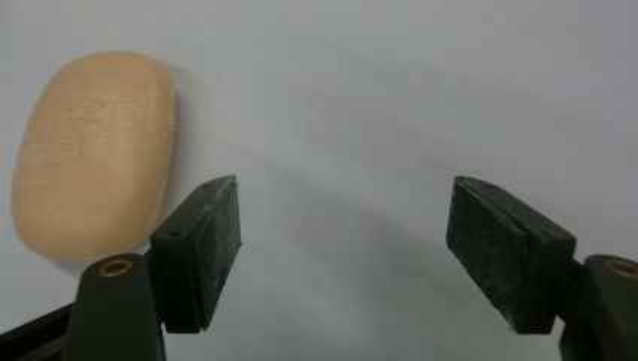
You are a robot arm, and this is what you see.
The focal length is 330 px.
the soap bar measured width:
5.2 centimetres
